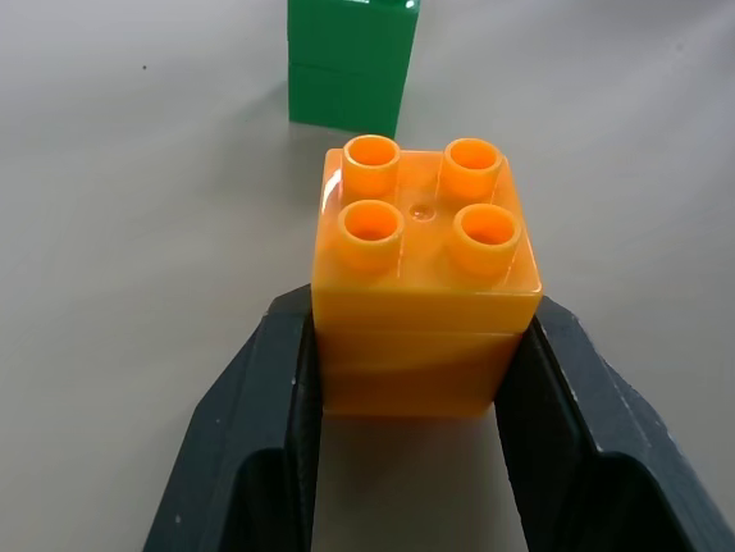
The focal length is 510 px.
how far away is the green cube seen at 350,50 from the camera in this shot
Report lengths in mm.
Around 129 millimeters.
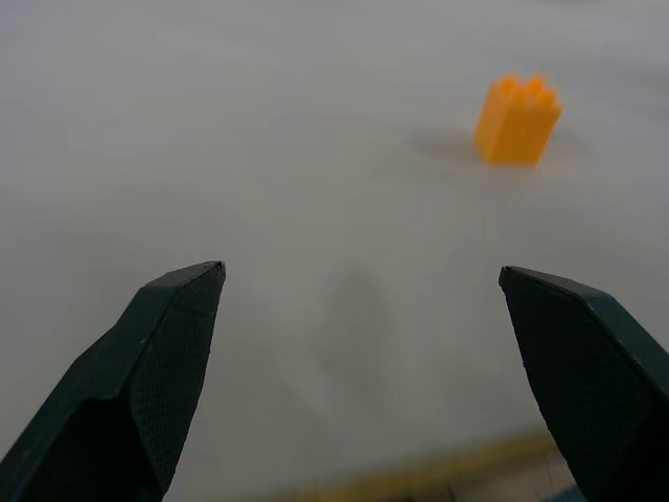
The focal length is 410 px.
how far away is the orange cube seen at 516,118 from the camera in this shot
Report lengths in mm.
Around 222 millimeters.
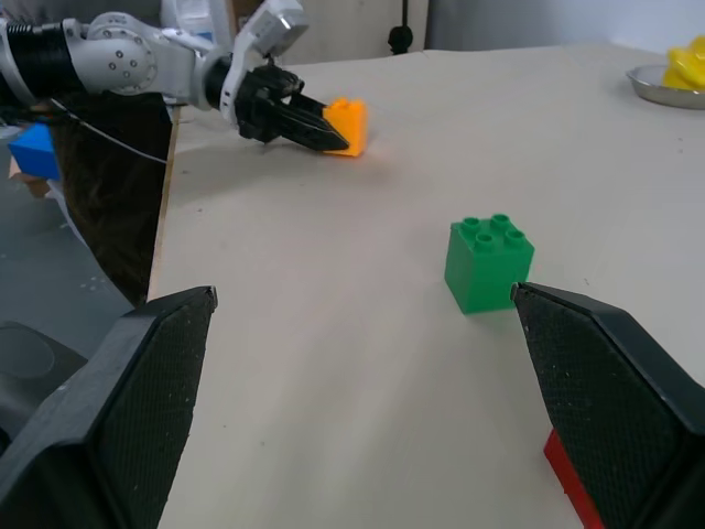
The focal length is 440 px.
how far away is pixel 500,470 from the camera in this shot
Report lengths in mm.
Around 161 millimeters.
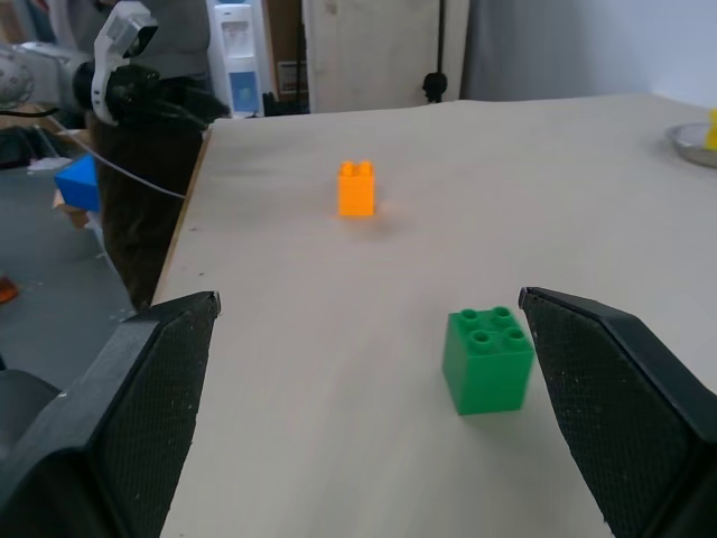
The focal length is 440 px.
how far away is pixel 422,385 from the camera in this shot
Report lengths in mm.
Around 231 millimeters.
